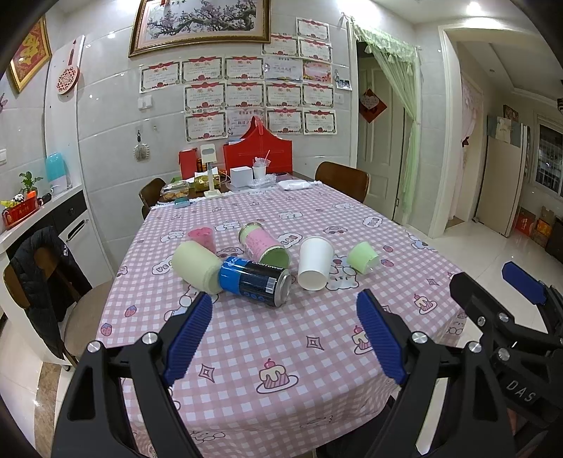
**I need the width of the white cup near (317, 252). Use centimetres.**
About 5.9 centimetres across.

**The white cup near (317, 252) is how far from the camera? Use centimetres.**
It's 40.2 centimetres away.

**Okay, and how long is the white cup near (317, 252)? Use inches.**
4.2 inches or so.

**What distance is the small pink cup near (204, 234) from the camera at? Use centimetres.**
About 45.3 centimetres from the camera.

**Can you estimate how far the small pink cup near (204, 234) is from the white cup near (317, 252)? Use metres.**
Estimated: 0.245 metres.

